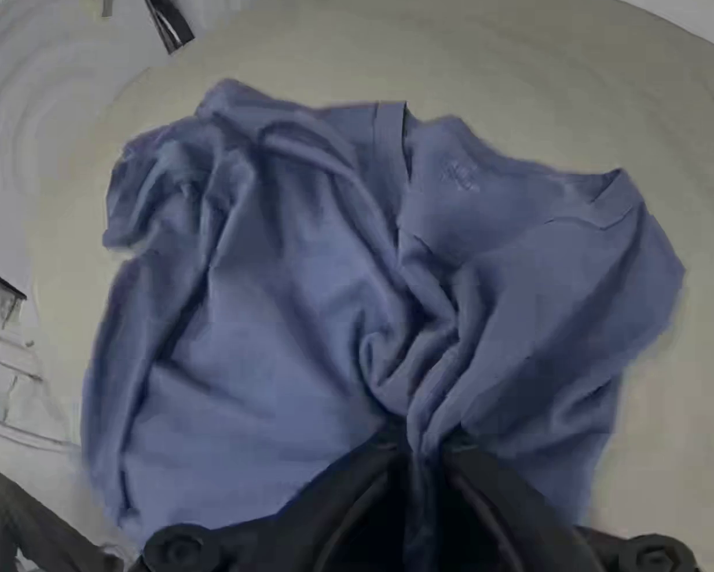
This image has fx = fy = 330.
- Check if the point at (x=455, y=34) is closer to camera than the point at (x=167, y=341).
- Nope
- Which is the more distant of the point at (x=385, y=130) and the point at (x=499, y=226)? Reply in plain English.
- The point at (x=385, y=130) is more distant.
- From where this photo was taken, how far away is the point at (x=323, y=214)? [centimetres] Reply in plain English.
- About 16.5 cm from the camera.
